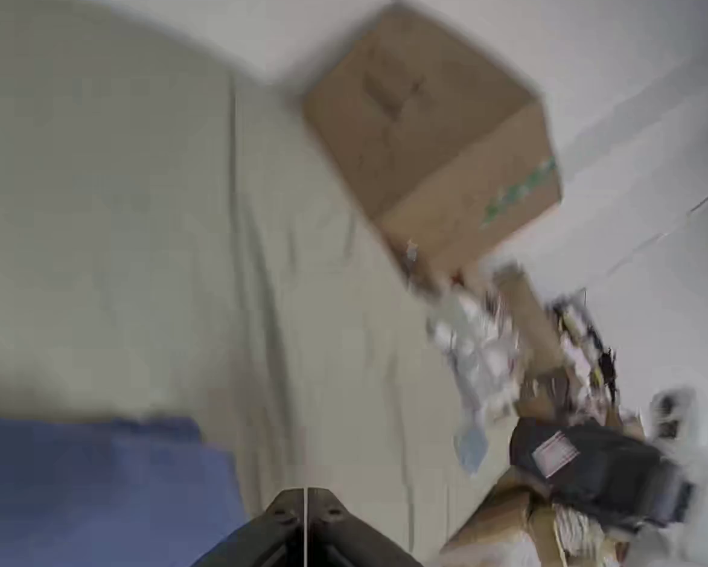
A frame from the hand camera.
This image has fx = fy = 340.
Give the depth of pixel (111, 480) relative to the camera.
13.8 centimetres
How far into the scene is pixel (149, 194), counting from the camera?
30.3 centimetres
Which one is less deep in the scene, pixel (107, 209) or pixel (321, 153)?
Pixel (107, 209)
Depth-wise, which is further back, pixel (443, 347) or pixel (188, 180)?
Pixel (443, 347)
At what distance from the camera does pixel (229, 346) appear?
27.5 centimetres
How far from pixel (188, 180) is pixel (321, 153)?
56.2 centimetres
